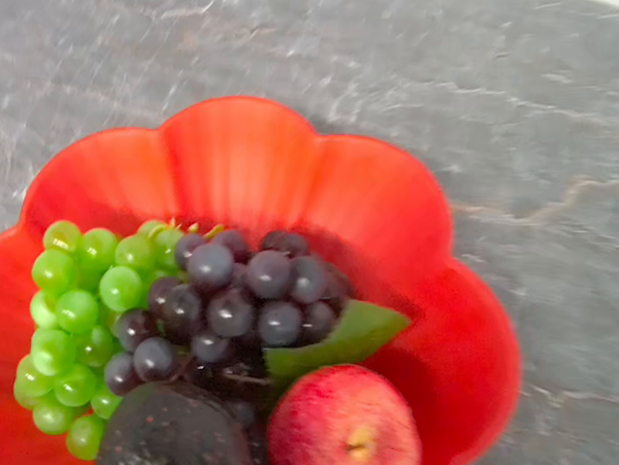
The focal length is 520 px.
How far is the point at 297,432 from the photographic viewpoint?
0.190 meters

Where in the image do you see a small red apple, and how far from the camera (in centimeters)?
(343,442), 18.7 centimeters

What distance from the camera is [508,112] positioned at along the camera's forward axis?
0.362 metres

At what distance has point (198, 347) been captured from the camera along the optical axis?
20.2 cm

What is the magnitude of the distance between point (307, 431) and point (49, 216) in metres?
0.176

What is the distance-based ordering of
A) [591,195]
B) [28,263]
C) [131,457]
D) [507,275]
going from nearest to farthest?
[131,457]
[28,263]
[507,275]
[591,195]

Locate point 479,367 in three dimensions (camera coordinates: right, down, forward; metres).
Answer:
(0.067, 0.053, 0.229)

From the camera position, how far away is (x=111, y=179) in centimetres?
28.3

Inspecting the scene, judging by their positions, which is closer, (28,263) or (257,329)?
(257,329)

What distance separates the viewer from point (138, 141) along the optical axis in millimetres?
283

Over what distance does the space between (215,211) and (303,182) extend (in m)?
0.052

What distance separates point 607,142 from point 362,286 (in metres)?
0.171

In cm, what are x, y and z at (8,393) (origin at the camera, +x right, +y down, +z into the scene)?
(-14.4, 7.2, 22.0)

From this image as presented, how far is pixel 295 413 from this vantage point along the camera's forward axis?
194 mm

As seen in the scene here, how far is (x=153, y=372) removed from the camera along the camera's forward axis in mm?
195

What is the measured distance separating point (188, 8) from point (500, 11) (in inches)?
8.60

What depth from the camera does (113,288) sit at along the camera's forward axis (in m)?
0.212

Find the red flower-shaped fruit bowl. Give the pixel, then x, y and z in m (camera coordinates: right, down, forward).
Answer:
(234,158), at (-0.044, -0.037, 0.296)

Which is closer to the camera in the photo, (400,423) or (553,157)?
(400,423)
